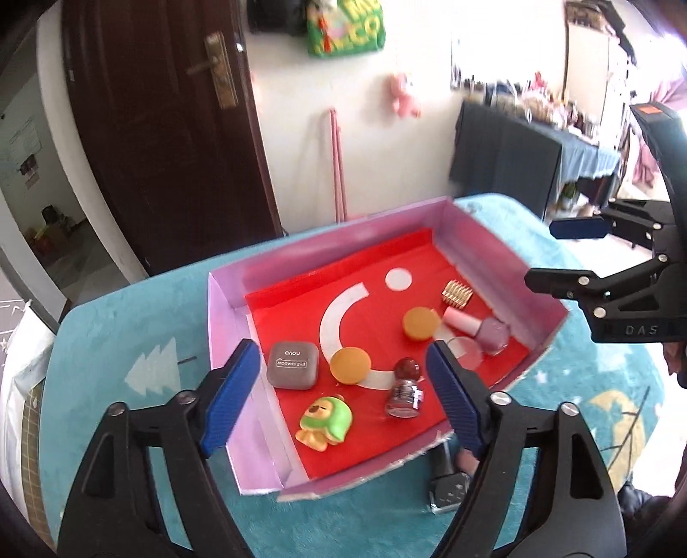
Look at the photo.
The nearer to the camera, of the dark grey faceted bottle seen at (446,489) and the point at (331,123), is the dark grey faceted bottle seen at (446,489).
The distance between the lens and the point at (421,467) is 17.2 cm.
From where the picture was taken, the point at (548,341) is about 20.2 cm away.
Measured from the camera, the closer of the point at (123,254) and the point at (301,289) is the point at (301,289).
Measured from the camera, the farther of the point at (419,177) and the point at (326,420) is the point at (419,177).
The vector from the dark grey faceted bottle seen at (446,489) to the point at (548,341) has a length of 17.3 cm.
